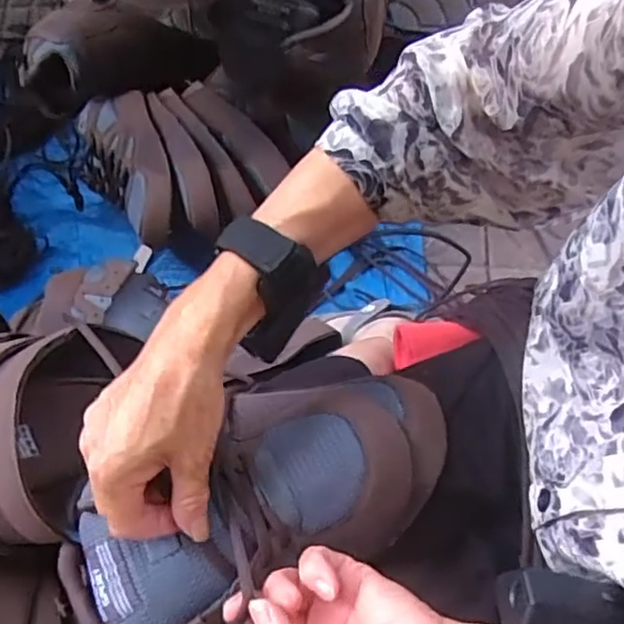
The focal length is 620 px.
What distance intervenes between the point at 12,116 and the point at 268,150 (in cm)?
45.4

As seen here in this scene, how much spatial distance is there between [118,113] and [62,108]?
15.7cm

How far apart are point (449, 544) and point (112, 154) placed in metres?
0.55

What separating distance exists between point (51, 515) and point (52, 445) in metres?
0.06

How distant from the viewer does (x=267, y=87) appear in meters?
0.69

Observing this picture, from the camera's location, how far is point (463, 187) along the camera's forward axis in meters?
0.33

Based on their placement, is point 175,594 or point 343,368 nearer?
point 175,594

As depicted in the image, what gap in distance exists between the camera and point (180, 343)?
31.3 cm

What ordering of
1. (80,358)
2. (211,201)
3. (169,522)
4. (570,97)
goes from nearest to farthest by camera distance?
(570,97), (169,522), (80,358), (211,201)

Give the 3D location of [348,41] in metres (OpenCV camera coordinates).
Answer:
(0.033, -0.244, 0.554)

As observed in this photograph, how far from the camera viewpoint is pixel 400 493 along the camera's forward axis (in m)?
0.36

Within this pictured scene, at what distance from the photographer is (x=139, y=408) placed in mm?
307

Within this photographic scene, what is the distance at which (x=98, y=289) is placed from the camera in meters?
0.69

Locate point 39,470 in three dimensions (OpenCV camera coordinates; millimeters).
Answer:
(-192, 112, 447)

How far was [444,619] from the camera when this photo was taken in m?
0.28

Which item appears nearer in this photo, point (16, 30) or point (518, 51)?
point (518, 51)

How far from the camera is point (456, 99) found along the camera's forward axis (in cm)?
31.6

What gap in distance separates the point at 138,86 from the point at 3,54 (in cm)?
34.3

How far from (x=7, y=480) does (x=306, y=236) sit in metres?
0.23

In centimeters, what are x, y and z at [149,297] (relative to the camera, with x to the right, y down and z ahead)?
(-18.7, -1.7, 71.9)

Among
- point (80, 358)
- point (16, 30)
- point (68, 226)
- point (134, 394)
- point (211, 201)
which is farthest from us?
point (16, 30)

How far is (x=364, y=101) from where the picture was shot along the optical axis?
330 mm

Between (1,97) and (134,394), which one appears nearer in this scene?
(134,394)
